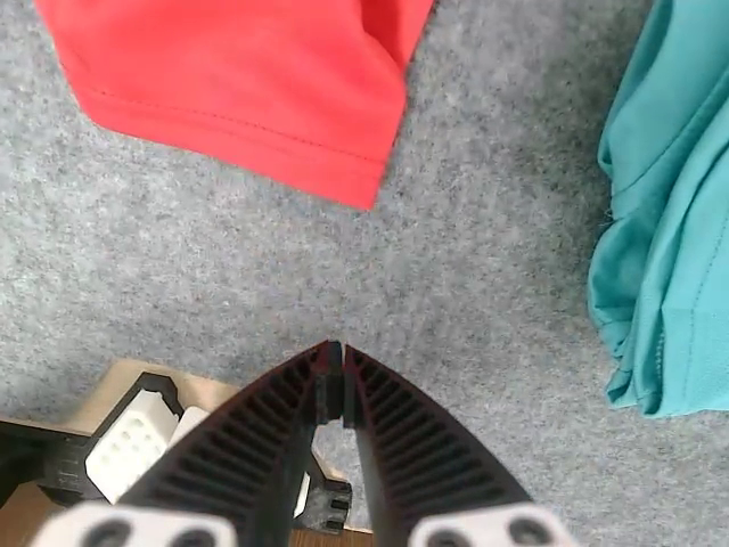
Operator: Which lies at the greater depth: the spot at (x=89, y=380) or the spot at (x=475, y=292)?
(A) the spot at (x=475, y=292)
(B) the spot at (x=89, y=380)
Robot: B
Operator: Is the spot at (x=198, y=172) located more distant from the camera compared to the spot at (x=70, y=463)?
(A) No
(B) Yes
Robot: A
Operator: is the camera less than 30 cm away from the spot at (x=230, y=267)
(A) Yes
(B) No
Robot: A
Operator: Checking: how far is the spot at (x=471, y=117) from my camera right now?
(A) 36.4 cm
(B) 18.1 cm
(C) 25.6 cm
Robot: B
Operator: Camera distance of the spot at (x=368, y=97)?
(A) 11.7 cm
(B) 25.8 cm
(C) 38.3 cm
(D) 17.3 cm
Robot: D
